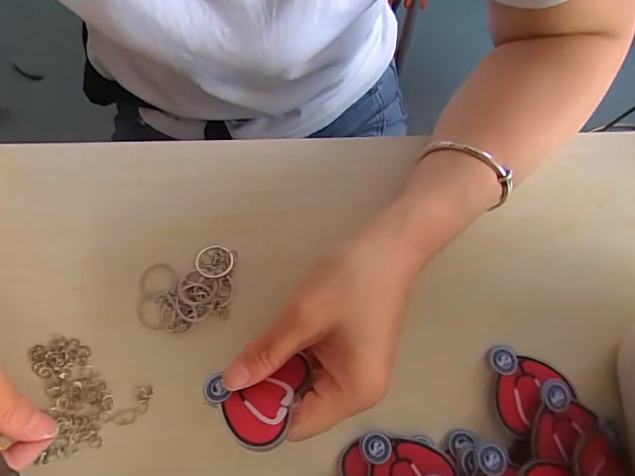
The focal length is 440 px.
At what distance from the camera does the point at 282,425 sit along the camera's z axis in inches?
8.01

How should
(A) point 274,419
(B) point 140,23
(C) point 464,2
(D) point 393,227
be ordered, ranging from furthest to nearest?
(C) point 464,2 > (B) point 140,23 > (D) point 393,227 > (A) point 274,419

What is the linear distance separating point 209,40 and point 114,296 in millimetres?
175

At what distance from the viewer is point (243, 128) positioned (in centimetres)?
44.0

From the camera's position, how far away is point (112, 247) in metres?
0.286

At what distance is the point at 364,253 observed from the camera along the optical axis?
0.713 ft

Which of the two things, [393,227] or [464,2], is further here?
[464,2]

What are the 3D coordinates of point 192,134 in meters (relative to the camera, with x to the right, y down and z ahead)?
(-0.131, -0.109, 0.448)

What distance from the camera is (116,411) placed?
0.843 feet

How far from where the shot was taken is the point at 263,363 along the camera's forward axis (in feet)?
0.706

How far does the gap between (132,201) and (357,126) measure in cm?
30.5

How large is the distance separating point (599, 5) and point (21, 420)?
395 mm

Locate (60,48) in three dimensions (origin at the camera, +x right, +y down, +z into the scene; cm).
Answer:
(-68.5, -50.4, 110.6)

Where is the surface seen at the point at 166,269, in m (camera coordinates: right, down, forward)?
(-0.101, 0.021, 0.282)

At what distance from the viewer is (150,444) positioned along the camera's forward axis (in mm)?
271

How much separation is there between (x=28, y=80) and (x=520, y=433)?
1303 mm

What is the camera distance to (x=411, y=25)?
66.8cm

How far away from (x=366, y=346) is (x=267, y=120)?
0.300m

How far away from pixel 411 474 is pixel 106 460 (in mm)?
185

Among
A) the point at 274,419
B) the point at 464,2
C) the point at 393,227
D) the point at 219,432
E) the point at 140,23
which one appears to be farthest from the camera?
the point at 464,2

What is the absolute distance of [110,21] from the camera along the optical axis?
25.4 cm

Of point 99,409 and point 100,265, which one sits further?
point 100,265
